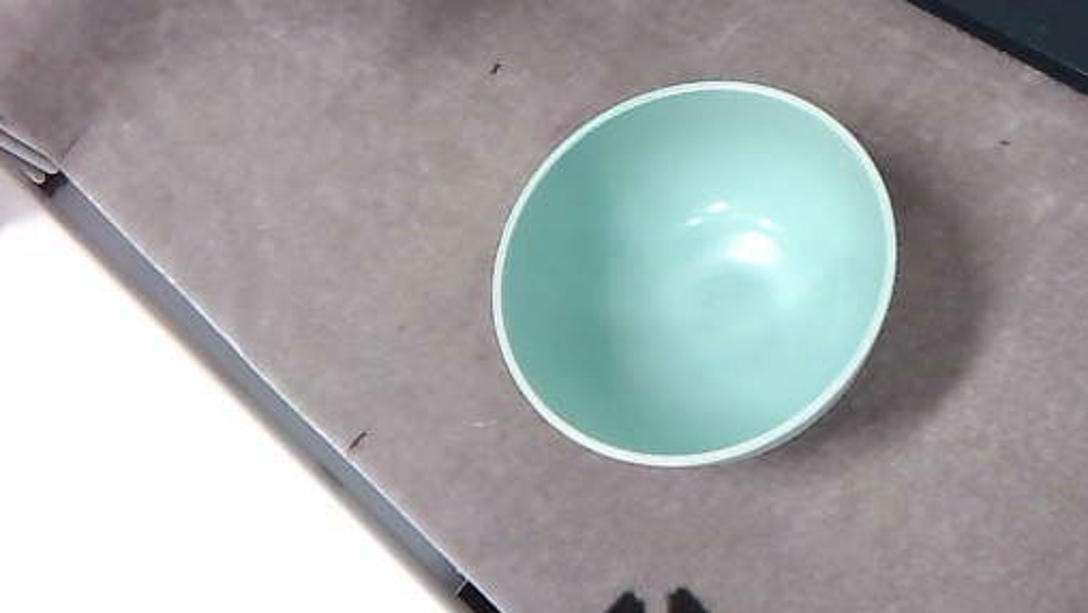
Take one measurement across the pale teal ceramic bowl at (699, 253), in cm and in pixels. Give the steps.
True size: about 12.1 cm
Edges: (495, 274), (894, 274)
Apparent size = 894 - 495 = 399 px
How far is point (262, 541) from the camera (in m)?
0.355
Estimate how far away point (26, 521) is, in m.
0.388
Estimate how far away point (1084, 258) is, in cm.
30.3
